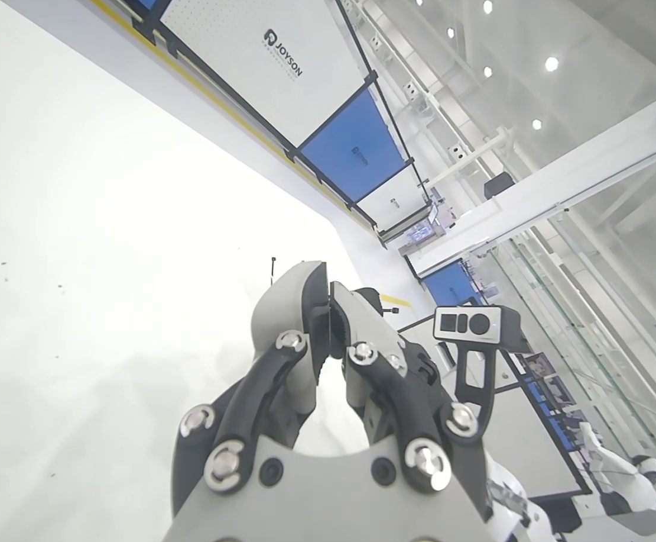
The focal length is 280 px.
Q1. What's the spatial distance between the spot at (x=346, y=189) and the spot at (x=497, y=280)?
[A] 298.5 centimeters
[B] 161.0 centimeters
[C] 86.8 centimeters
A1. A

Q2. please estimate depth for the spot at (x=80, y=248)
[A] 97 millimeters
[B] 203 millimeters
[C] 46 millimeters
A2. B

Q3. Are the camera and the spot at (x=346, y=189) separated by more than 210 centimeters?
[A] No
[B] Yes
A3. B

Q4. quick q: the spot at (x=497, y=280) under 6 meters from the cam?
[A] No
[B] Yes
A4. B

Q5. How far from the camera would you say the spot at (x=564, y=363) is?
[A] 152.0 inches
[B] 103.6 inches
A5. A

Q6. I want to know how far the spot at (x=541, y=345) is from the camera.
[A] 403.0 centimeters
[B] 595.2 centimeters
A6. A

